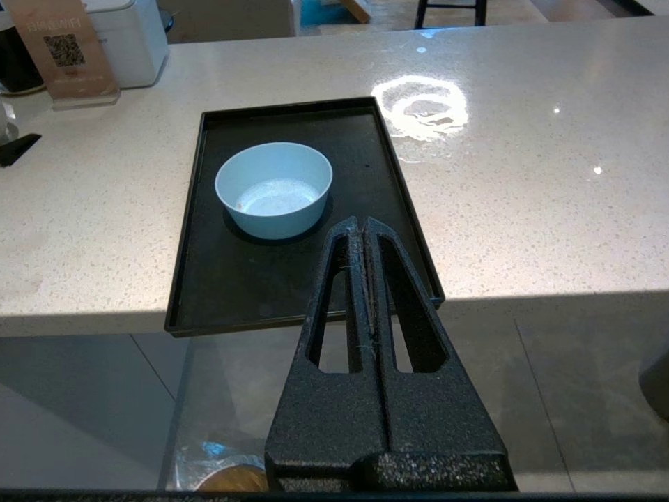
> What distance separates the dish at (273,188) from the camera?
51.9cm.
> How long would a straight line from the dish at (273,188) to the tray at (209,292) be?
15.4cm.
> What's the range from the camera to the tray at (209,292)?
42.2cm.
